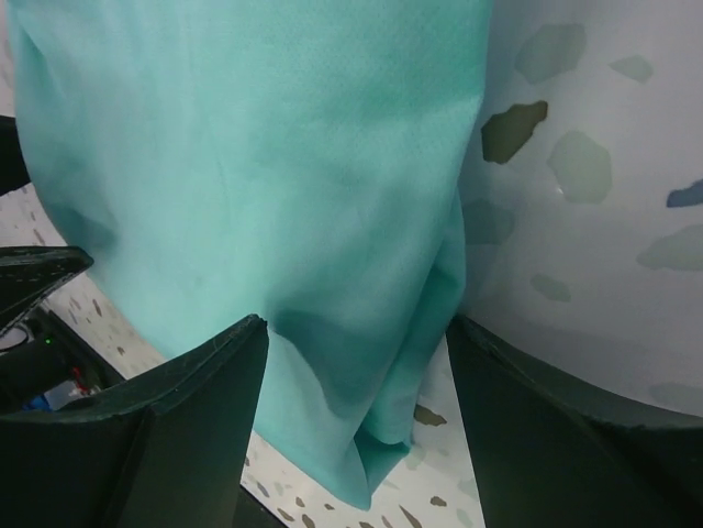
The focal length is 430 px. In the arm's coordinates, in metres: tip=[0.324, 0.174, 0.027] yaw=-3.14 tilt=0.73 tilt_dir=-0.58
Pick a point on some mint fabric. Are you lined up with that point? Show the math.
Mint fabric: pixel (245, 156)
Where the gripper would land, going straight down: (356, 322)
Gap right in the image: about -0.034 m
Gap up in the image: about 0.054 m
Image right, in the arm's axes = (cos(yaw), sin(yaw)) = (cos(-3.14), sin(-3.14)) = (-1.000, -0.002)
Image up, in the arm's axes = (-sin(yaw), cos(yaw)) = (0.002, -1.000)
Move = gap right * image right + gap up * image up = -0.034 * (-1.000, -0.002) + 0.054 * (0.002, -1.000) = (0.034, -0.054) m
Goal = tip + move = (0.324, 0.174) + (0.034, -0.054) = (0.358, 0.120) m
Distance to move = sqrt(0.034^2 + (-0.054)^2) = 0.064 m
Lined up (within 0.02 m)? 0.064 >= 0.02, so no
